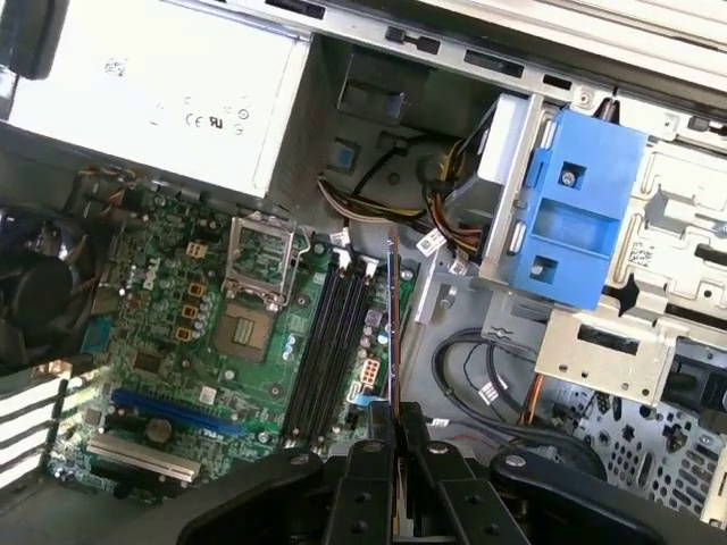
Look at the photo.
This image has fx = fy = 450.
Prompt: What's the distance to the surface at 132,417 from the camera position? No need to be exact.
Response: The distance between the lens and the surface at 132,417 is 0.36 m.

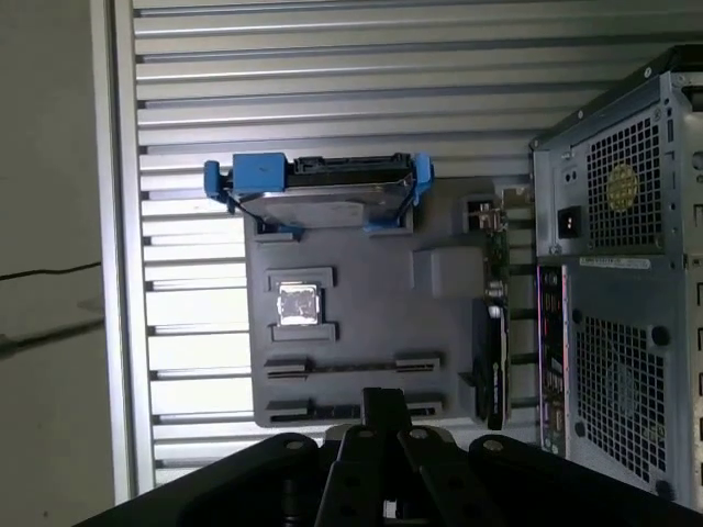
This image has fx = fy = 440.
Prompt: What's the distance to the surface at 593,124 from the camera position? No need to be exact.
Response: The distance between the lens and the surface at 593,124 is 0.29 m.

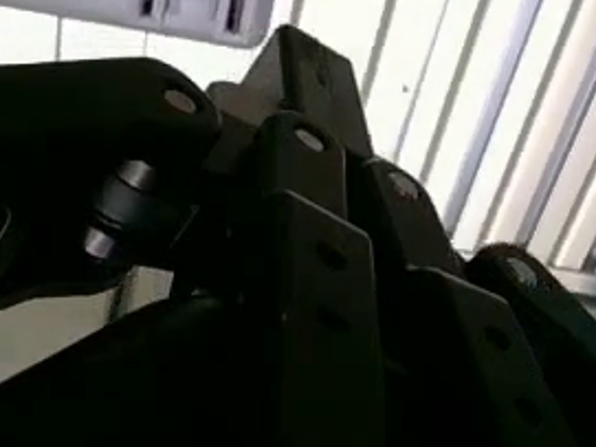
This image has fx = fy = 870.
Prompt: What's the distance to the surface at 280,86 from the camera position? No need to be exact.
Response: The distance between the lens and the surface at 280,86 is 0.14 m.

